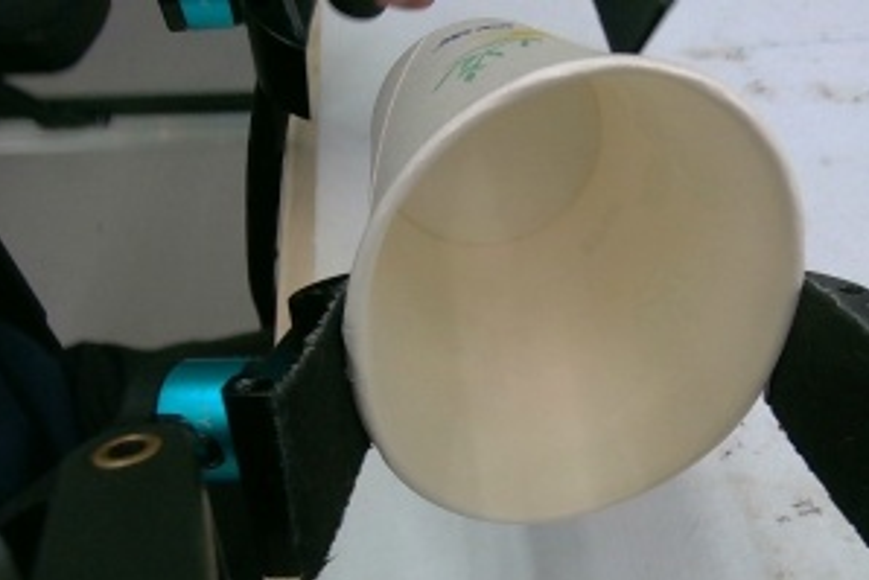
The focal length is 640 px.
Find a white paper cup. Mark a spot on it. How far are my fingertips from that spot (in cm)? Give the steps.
Where the fingertips would meet: pixel (574, 385), depth ≈ 11.2 cm
White paper cup: pixel (573, 287), depth ≈ 14.4 cm
Ahead = object depth − fingertip depth = 14.4 − 11.2 = 3.2 cm
Right of the fingertips ≈ 0.2 cm
Down from the fingertips ≈ -2.1 cm
Total distance = √(ahead² + right² + down²) = √(3.2² + 0.2² + (-2.1)²) = 3.8 cm
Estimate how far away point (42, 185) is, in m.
1.228
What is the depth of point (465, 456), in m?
0.104
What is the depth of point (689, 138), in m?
0.099
